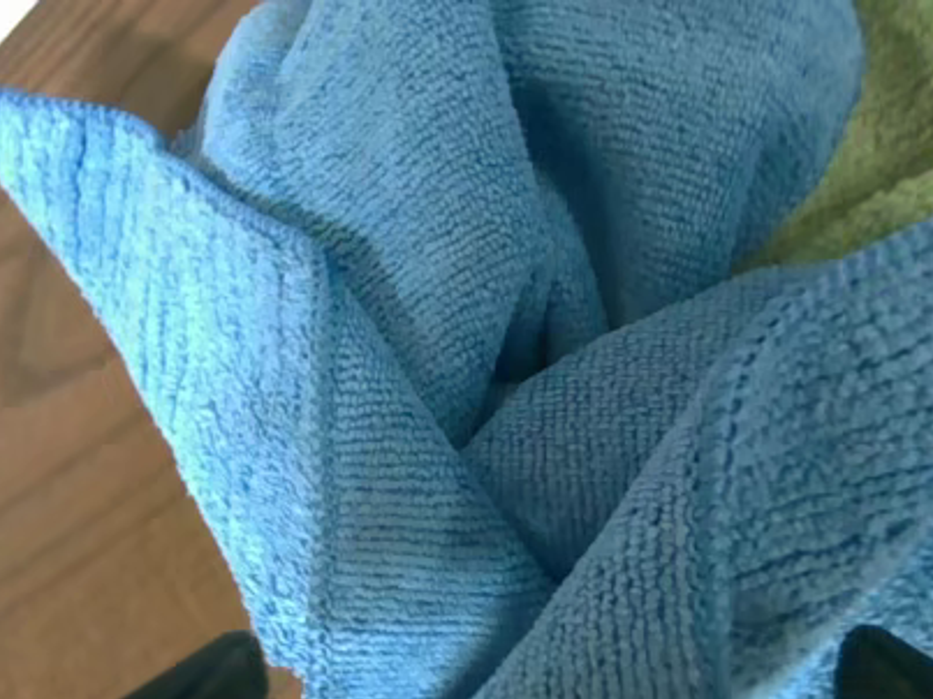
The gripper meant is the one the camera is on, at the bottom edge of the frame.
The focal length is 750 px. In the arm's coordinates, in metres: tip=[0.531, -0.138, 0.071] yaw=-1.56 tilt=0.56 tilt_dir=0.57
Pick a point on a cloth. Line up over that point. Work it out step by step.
Cloth: pixel (579, 461)
Going straight down, the gripper lands at: (538, 689)
Offset right in the image ~ 0.000 m
Offset up in the image ~ 0.029 m
Image right, in the arm's axes = (cos(yaw), sin(yaw)) = (cos(-1.56), sin(-1.56)) = (0.011, -1.000)
Image up, in the arm's axes = (-sin(yaw), cos(yaw)) = (1.000, 0.011)
Move = offset right * image right + offset up * image up = 0.000 * (0.011, -1.000) + 0.029 * (1.000, 0.011) = (0.029, 0.000) m
Goal = tip + move = (0.531, -0.138) + (0.029, 0.000) = (0.560, -0.138) m
Distance to move = sqrt(0.029**2 + 0.000**2) = 0.029 m
Lined up to begin with (within 0.02 m)? 0.029 >= 0.02, so no
